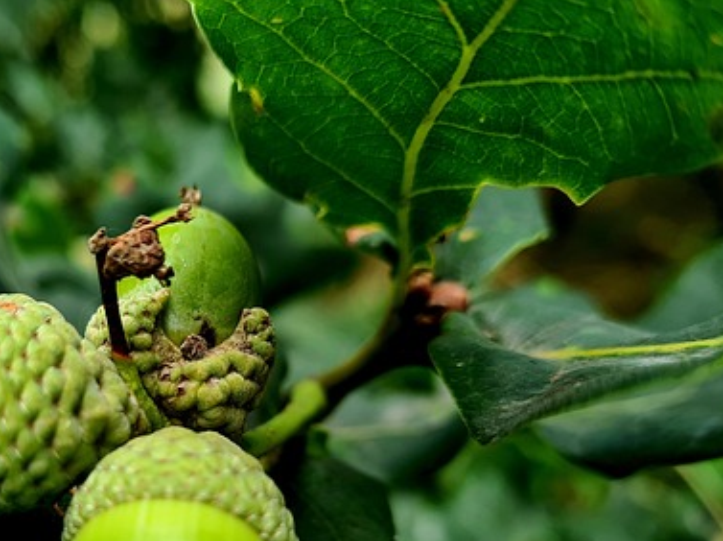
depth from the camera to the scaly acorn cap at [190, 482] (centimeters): 12
